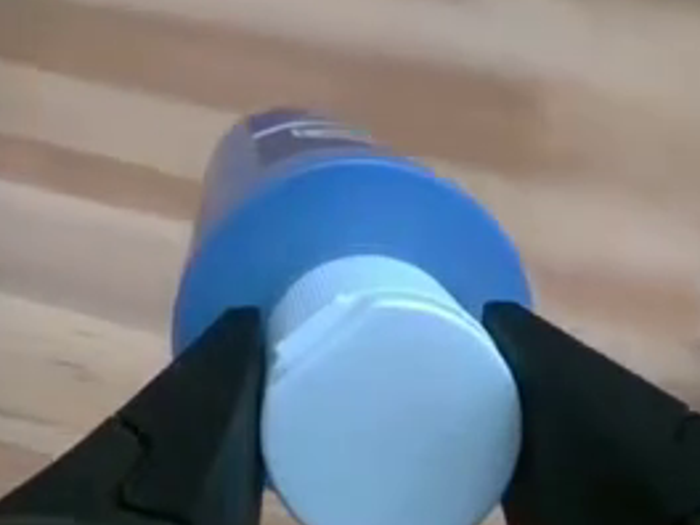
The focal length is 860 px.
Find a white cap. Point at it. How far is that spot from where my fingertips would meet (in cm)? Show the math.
Where the fingertips would meet: pixel (386, 334), depth ≈ 10.9 cm
White cap: pixel (388, 396), depth ≈ 8.6 cm
Forward = object depth - fingertip depth = 8.6 - 10.9 = -2.3 cm
Right of the fingertips ≈ -0.2 cm
Down from the fingertips ≈ 0.2 cm
Total distance = √(forward² + right² + down²) = √((-2.3)² + (-0.2)² + 0.2²) = 2.3 cm
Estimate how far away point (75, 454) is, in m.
0.07
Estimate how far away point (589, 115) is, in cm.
30.8
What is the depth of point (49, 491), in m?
0.06
